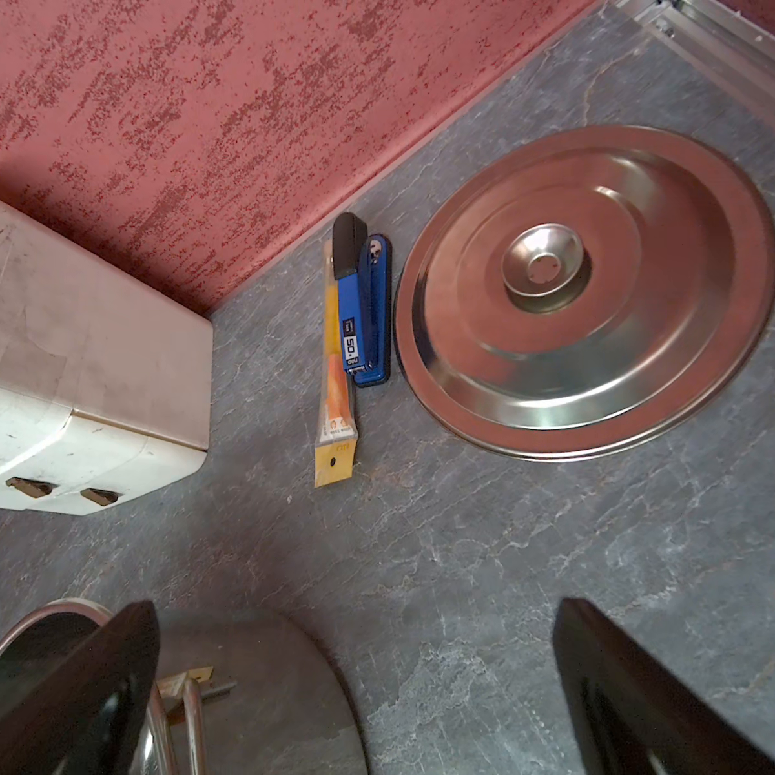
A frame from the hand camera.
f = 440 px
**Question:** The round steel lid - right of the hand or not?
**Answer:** Yes

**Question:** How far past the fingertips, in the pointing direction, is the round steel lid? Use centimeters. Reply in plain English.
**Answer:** Something like 23.9 cm.

